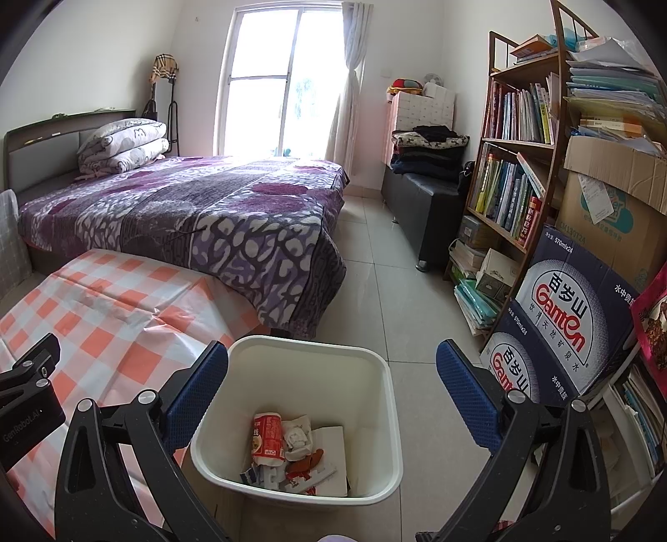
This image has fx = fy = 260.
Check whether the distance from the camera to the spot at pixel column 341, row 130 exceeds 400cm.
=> No.
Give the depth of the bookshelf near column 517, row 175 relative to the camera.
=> 68.5cm.
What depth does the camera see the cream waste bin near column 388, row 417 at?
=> 27.3cm.
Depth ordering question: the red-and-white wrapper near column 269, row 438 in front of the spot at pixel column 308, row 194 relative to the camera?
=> Yes.
